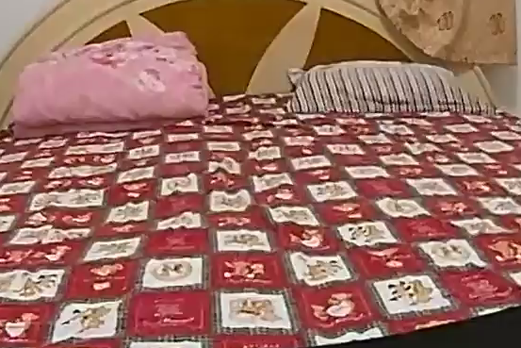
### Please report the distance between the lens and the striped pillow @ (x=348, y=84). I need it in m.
1.559

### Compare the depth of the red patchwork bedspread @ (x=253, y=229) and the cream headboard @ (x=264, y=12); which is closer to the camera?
red patchwork bedspread

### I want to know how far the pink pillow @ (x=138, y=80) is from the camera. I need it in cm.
148.4

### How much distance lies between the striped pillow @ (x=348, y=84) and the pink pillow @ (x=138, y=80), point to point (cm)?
57.9

